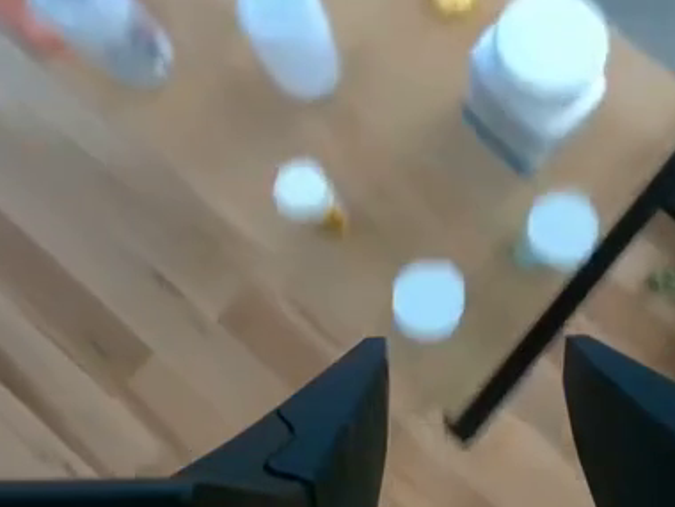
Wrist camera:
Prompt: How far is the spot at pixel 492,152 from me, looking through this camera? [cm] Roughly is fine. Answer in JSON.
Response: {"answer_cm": 27}

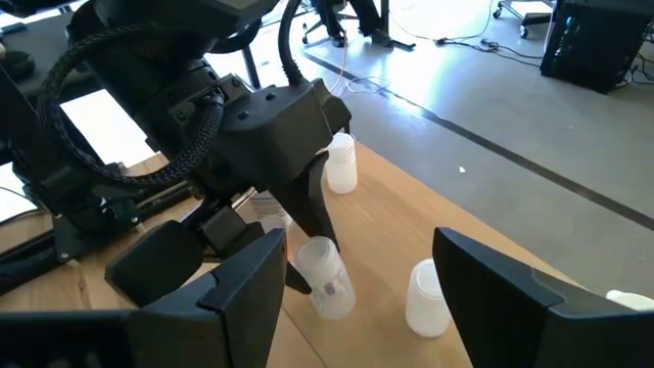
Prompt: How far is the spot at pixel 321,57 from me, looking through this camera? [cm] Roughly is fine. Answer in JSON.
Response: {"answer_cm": 291}

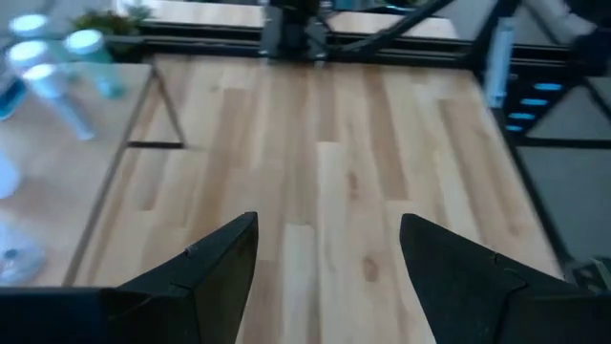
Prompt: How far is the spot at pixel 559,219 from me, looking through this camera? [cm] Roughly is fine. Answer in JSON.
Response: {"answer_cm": 44}

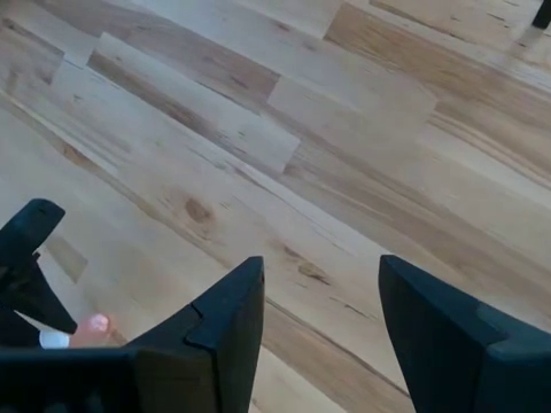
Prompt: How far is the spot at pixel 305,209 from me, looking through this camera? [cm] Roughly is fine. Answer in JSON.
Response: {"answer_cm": 33}

